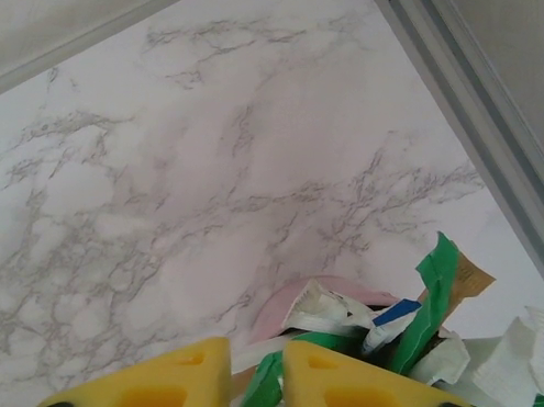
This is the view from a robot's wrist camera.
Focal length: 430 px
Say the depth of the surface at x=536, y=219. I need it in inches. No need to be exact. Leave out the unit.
13
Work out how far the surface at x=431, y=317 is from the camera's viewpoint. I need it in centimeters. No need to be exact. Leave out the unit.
10
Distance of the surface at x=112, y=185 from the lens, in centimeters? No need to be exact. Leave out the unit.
33
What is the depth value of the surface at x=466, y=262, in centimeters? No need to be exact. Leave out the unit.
11
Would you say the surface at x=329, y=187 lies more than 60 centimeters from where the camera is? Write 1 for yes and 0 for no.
0
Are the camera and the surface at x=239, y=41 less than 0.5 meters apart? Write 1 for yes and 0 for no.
1
